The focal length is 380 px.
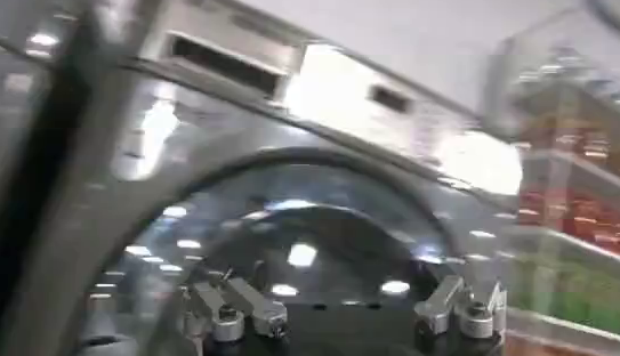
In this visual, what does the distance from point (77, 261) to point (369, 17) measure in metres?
1.506

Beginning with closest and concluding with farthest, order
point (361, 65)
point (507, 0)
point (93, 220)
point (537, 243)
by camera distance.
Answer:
1. point (93, 220)
2. point (361, 65)
3. point (537, 243)
4. point (507, 0)

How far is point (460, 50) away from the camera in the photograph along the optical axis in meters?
1.804

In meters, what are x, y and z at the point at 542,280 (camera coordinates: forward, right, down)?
(1.554, 0.988, 0.433)

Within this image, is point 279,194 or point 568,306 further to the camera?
point 568,306

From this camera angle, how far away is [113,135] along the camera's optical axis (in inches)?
17.53

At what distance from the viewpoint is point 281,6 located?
4.773ft

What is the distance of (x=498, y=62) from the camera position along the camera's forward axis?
1896 millimetres

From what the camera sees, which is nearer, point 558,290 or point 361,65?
point 361,65

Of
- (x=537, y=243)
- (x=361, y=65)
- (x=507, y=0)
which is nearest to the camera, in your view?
(x=361, y=65)

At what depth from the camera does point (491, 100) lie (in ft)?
6.068

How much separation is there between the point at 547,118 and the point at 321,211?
1557mm

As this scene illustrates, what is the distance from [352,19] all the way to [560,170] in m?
1.119

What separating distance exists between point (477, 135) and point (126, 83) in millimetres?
527

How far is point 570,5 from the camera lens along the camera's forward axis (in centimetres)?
217.7

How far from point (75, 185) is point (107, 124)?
0.077 meters

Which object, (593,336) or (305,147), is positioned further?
(593,336)

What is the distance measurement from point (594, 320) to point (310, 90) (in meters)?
1.891

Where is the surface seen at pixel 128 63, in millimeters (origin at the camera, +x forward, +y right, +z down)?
(459, -217, -137)

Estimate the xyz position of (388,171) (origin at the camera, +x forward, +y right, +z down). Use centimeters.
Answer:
(54.9, 11.5, -0.9)

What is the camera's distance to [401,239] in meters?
0.569

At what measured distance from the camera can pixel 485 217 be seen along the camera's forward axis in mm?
616

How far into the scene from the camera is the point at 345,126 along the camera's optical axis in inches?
20.96
